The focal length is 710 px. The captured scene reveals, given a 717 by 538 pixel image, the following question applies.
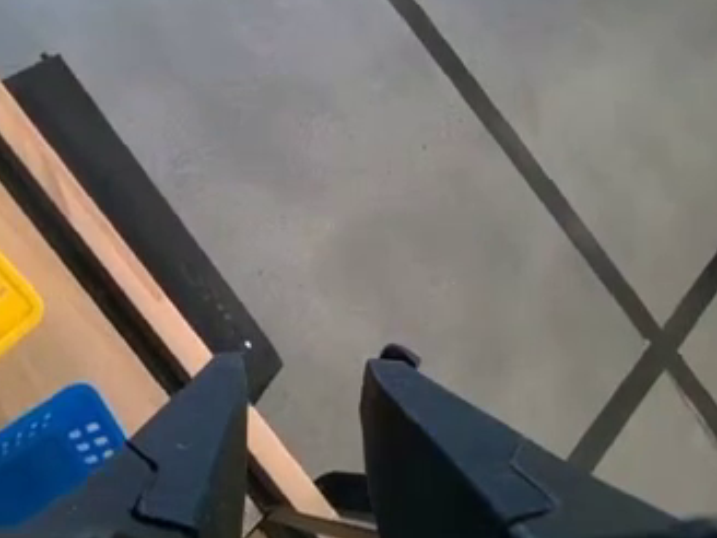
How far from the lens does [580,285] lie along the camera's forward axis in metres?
1.856

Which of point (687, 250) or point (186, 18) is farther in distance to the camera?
point (687, 250)

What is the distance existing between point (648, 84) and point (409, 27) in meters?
0.849

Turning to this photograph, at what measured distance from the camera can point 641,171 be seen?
6.912 feet

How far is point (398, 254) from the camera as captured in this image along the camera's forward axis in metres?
1.573

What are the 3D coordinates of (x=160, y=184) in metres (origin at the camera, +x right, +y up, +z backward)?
(-0.379, 0.161, -1.311)

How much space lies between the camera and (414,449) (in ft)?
0.275

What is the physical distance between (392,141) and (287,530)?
1.309 metres

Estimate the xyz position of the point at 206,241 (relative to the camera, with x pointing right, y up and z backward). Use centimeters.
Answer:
(-29.3, 5.2, -132.9)

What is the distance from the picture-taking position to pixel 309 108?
5.061 ft

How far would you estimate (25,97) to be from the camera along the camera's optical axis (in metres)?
0.735

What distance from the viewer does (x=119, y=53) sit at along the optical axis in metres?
1.330

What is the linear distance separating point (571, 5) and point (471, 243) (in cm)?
89.3

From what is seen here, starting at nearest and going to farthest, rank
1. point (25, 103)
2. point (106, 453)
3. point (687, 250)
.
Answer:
point (106, 453)
point (25, 103)
point (687, 250)

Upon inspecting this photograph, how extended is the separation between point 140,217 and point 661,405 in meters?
1.550

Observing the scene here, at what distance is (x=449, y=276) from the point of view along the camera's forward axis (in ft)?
5.363

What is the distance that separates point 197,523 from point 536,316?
1745 millimetres

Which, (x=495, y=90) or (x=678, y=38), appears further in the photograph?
(x=678, y=38)

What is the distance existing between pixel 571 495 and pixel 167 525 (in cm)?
3.7

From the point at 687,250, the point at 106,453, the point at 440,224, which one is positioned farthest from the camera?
the point at 687,250

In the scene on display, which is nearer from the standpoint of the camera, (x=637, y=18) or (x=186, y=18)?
(x=186, y=18)

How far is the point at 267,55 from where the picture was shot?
59.72 inches

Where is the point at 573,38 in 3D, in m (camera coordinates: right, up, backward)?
(0.589, 0.647, -2.097)
